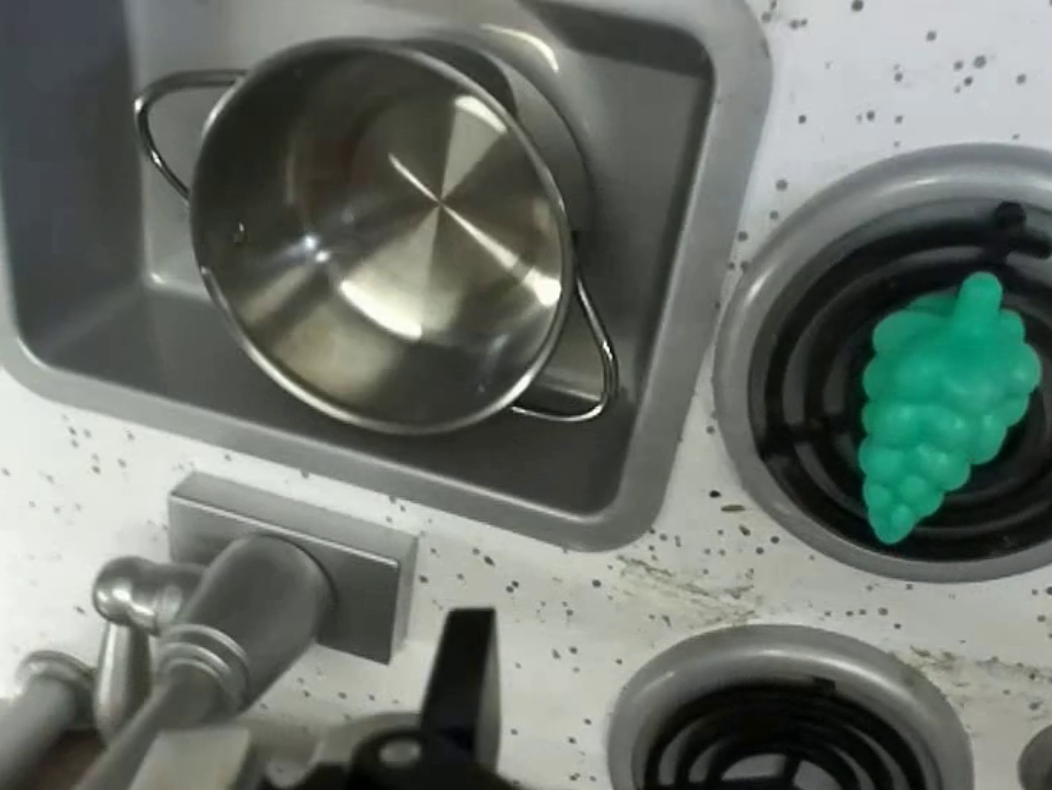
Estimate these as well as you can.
| estimated width of the green toy near <944, 381> | 6 cm |
| the shiny steel pot near <389, 245> z distance from camera | 38 cm |
| the grey sink near <692, 332> vs the green toy near <944, 381> closest | the green toy |
